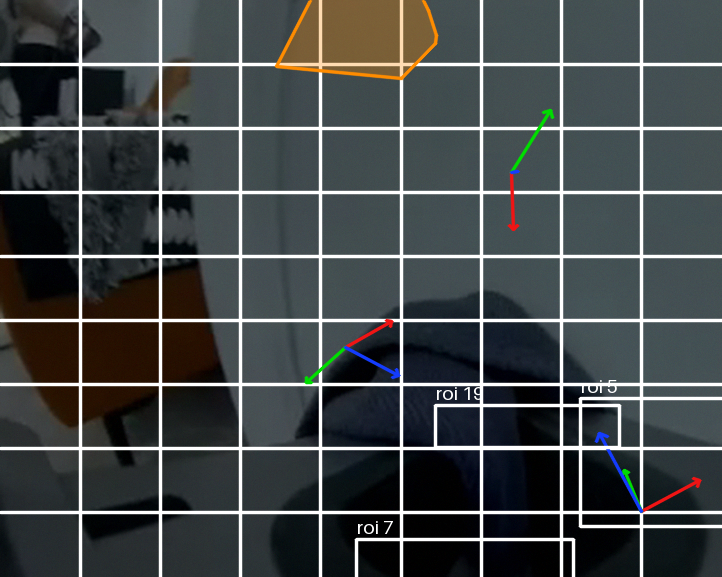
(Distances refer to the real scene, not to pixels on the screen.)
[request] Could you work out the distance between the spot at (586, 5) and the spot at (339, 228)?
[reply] About 4.1 inches.
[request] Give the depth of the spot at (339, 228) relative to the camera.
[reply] About 5.0 inches.
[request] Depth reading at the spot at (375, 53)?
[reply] About 3.6 inches.
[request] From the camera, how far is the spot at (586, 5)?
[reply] About 1.8 inches.
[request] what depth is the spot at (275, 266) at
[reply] About 6.6 inches.
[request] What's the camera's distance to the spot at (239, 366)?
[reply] About 9.7 inches.
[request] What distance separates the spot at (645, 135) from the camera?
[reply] About 1.9 inches.
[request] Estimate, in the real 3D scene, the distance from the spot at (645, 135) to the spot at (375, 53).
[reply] About 3.1 inches.
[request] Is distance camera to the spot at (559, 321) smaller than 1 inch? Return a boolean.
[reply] False
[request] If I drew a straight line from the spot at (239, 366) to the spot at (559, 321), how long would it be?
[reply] About 8.6 inches.
